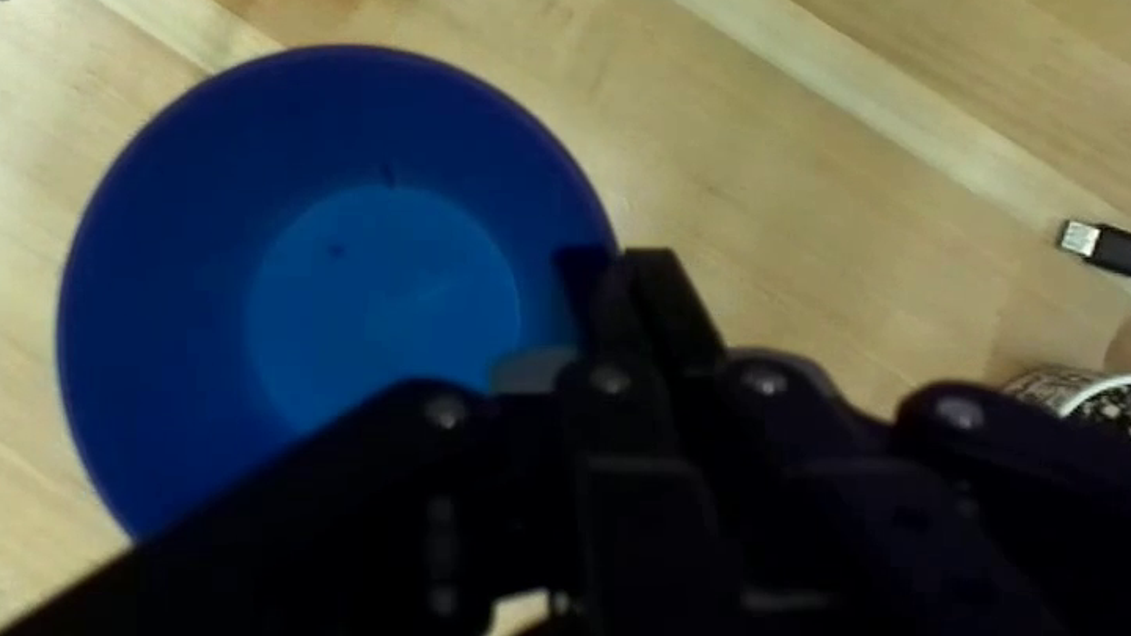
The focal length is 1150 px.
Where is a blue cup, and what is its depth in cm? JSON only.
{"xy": [217, 264], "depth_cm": 19.0}
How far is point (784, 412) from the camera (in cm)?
12.0
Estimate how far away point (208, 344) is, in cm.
18.9
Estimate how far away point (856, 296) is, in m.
0.467
